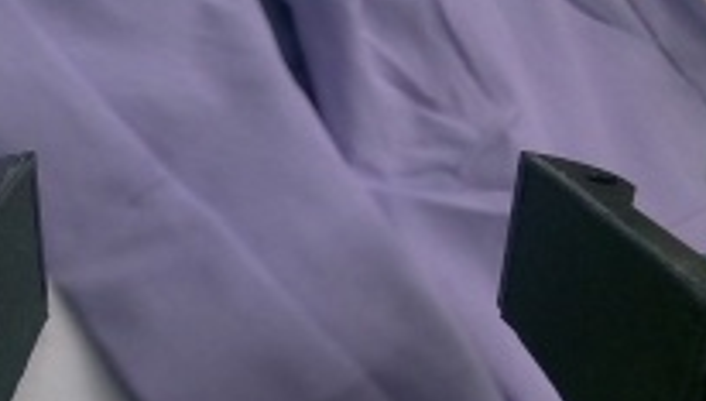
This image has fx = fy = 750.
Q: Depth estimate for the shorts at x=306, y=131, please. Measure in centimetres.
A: 12.2 centimetres.
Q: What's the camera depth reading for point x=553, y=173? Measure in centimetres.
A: 9.7 centimetres.
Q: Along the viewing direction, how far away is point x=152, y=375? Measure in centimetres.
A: 10.0 centimetres.
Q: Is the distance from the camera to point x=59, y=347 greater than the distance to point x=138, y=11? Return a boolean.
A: False
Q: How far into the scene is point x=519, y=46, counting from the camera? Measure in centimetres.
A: 19.7 centimetres.
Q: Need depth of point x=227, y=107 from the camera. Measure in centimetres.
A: 11.9 centimetres.
